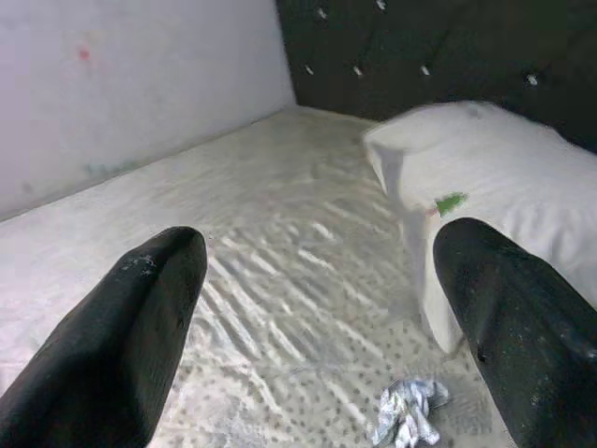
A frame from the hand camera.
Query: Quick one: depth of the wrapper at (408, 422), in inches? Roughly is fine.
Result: 16 in
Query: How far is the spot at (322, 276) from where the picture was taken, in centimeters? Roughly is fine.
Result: 67 cm
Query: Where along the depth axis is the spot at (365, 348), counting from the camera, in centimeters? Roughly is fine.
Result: 52 cm
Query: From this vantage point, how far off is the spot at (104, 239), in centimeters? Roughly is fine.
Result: 93 cm
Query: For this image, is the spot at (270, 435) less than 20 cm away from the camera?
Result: no
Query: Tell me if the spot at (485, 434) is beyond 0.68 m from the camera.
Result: no
